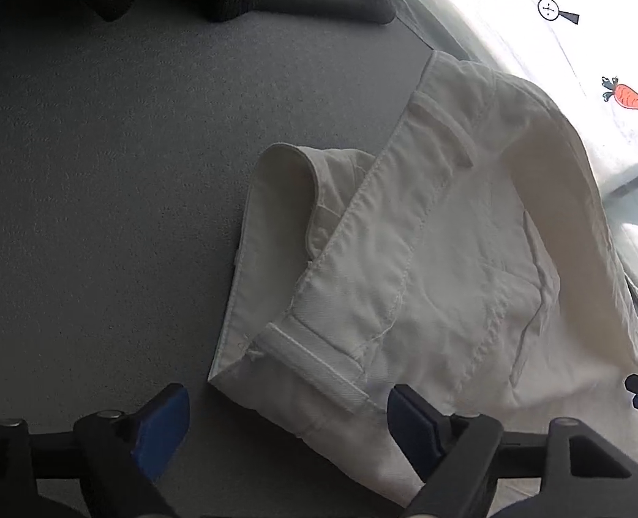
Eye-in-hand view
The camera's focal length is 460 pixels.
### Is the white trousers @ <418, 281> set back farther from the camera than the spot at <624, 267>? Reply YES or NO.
NO

